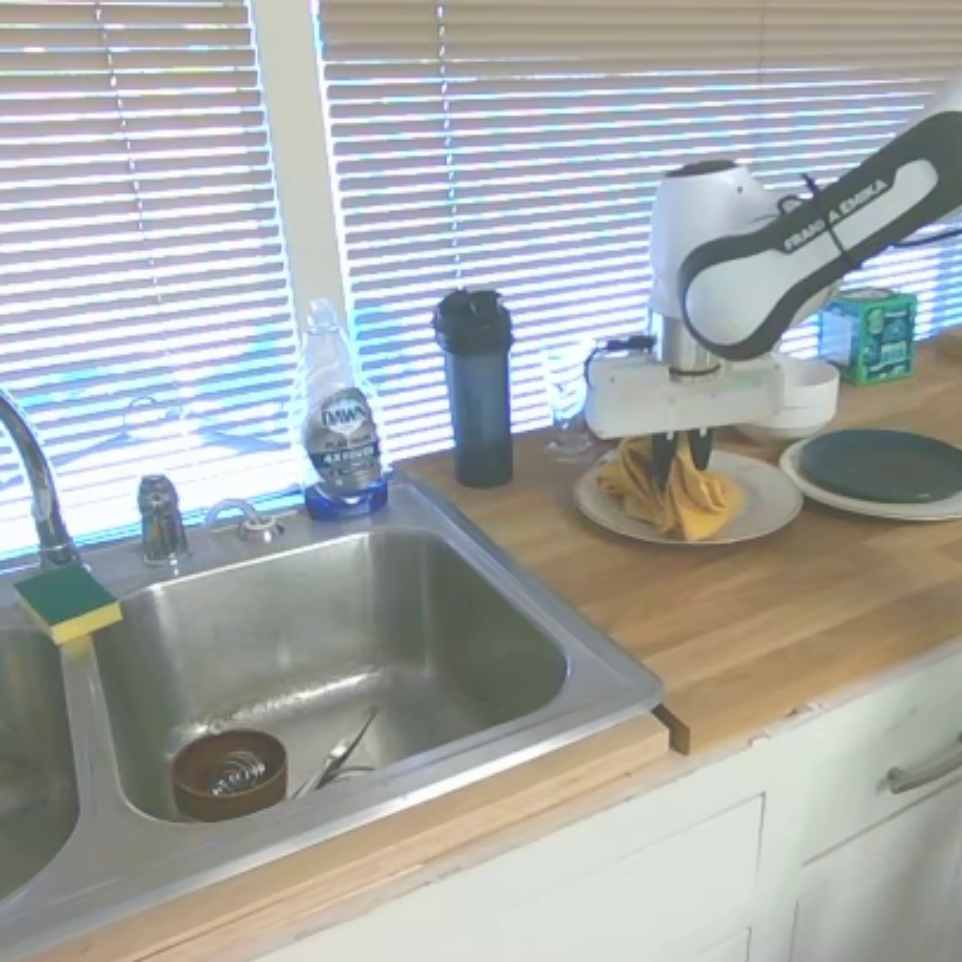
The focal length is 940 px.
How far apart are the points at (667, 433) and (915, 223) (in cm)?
35.2
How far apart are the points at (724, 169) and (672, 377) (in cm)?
19.9
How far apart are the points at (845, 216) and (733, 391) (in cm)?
28.2
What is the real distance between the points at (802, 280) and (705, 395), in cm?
24.0
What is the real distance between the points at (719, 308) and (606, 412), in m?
0.210
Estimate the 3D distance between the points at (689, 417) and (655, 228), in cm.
19.4
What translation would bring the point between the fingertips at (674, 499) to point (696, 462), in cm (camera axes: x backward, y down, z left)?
3.3, -3.9, -1.7
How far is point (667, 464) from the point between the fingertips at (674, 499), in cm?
5.5
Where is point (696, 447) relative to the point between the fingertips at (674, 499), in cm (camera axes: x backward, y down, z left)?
4.2, -5.4, -1.6
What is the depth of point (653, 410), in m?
0.933
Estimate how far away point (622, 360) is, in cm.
90.8
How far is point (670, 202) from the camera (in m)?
0.825
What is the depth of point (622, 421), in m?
0.933
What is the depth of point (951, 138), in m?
0.627
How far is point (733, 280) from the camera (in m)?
0.727
